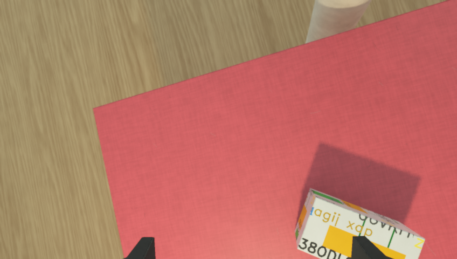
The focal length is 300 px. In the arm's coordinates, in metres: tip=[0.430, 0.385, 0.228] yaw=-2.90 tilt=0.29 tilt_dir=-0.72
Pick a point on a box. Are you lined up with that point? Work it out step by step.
Box: at (346, 220)
Going straight down, the gripper lands at: (272, 182)
Error right in the picture ≈ 0.083 m
Error up in the picture ≈ -0.031 m
Picture right, in the arm's axes = (cos(yaw), sin(yaw)) = (cos(-2.90), sin(-2.90)) = (-0.971, -0.239)
Picture up, in the arm's axes = (-sin(yaw), cos(yaw)) = (0.239, -0.971)
Move = error right × picture right + error up × picture up = 0.083 × (-0.971, -0.239) + (-0.031) × (0.239, -0.971) = (-0.088, 0.010) m
Goal = tip + move = (0.430, 0.385) + (-0.088, 0.010) = (0.342, 0.395) m
Distance to move = √((-0.088)² + 0.010²) = 0.089 m
Lined up (within 0.02 m)? 0.089 ≥ 0.02, so no
